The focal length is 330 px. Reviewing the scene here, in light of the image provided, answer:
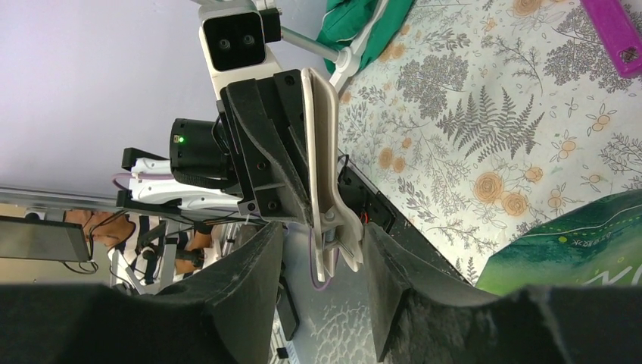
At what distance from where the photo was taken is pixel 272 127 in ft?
0.711

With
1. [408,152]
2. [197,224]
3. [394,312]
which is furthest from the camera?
[197,224]

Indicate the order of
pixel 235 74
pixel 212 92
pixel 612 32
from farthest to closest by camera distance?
pixel 212 92 > pixel 612 32 > pixel 235 74

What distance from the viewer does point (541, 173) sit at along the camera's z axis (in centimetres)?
36.1

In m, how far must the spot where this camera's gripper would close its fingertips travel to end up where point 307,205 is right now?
0.027

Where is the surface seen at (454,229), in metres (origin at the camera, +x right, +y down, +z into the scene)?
(0.179, 0.060, 0.449)

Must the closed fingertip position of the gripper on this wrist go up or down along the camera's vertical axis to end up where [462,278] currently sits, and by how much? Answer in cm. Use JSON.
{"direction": "down", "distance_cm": 10.3}

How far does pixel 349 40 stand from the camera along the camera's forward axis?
27.12 inches

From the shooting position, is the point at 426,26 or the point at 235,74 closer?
the point at 235,74

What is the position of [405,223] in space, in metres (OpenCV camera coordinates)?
(0.132, 0.061, 0.531)

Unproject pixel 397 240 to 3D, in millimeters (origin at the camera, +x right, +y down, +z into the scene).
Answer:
(121, 89, 539)

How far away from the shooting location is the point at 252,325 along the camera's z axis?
0.086 meters

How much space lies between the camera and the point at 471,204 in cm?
43.1

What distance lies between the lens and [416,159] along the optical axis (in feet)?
1.736

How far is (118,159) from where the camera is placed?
0.736 meters

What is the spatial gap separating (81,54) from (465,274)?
0.758 meters

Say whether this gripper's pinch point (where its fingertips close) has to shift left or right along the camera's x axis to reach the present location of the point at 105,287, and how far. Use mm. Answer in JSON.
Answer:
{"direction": "left", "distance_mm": 23}

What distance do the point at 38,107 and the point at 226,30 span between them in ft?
2.071

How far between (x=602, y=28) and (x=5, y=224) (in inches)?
35.67

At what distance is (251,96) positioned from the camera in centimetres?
22.6

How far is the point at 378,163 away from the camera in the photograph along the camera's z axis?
0.614 m

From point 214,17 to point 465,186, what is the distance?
0.366m

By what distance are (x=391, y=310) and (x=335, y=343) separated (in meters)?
0.632

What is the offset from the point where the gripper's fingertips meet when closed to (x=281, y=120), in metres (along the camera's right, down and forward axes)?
(-0.030, -0.064, 0.083)

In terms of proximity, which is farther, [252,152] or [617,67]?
[617,67]

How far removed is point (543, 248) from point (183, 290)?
0.245 metres

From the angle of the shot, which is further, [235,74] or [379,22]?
[379,22]
